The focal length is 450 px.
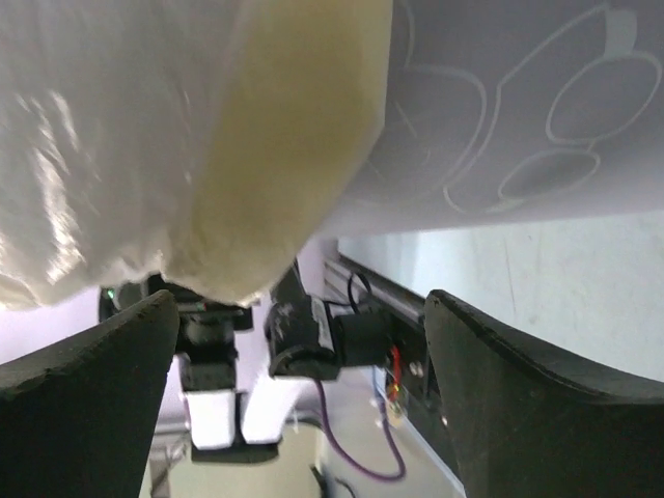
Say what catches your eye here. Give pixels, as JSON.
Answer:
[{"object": "bag", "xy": [65, 145]}]

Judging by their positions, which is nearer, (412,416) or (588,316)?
(588,316)

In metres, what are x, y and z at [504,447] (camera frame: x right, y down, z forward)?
(0.033, 0.038, 0.087)

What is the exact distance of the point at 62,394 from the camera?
69 mm

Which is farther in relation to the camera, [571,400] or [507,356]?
[507,356]

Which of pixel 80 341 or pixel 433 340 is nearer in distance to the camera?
pixel 80 341

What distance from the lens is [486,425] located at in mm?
95

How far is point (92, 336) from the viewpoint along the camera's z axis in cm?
10.0

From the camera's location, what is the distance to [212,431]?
0.516 meters

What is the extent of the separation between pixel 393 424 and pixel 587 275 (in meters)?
0.341

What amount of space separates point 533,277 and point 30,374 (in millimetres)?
299

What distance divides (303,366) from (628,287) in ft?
0.945

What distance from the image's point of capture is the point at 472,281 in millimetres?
376

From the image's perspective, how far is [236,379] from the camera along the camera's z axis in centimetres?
44.5

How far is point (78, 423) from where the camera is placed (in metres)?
0.074

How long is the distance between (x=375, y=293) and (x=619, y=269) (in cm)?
34.5

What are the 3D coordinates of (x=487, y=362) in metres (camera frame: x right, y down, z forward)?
(0.032, 0.024, 0.095)

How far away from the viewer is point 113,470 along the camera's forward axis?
3.44 inches
